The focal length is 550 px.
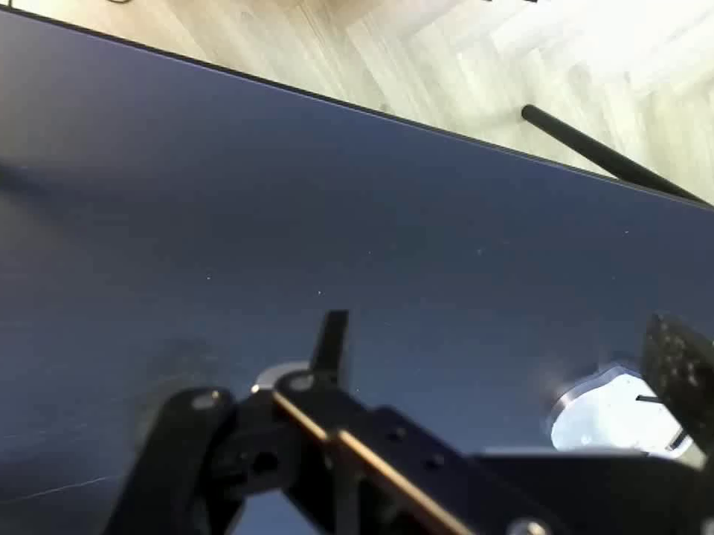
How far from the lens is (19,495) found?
0.708 m

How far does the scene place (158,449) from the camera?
0.097m

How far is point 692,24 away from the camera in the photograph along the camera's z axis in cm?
134.5

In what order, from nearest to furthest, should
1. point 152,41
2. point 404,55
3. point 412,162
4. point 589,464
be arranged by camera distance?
1. point 589,464
2. point 412,162
3. point 152,41
4. point 404,55

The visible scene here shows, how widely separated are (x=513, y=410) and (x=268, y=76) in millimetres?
895

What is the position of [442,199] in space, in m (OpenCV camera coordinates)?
(0.095, -0.075, 0.599)

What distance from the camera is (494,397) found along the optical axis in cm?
76.8

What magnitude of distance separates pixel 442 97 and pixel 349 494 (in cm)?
133.3

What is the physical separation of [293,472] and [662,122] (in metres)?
1.660

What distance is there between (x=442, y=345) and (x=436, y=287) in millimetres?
91

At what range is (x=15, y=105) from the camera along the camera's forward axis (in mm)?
491

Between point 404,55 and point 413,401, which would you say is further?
point 404,55

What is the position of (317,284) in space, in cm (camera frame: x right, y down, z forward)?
(-4.4, 1.9, 62.8)

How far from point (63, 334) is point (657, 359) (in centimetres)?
61.0

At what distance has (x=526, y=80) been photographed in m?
1.346

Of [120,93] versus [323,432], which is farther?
[120,93]

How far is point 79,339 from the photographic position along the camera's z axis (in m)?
0.615

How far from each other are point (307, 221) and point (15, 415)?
1.319 feet

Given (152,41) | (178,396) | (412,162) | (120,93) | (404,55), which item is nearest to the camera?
(178,396)

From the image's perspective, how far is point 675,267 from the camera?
70.6 centimetres

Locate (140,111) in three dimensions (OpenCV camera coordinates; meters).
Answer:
(-0.193, -0.141, 0.507)

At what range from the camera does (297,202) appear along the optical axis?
575mm

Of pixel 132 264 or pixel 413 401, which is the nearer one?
pixel 132 264
